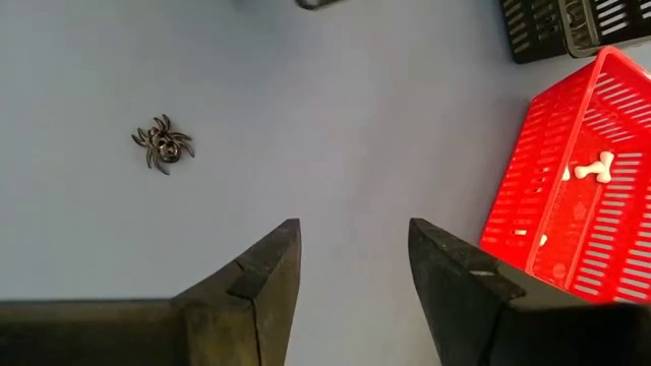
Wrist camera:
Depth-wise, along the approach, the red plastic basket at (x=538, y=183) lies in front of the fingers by 9.2 cm.
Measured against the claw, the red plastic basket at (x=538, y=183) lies right.
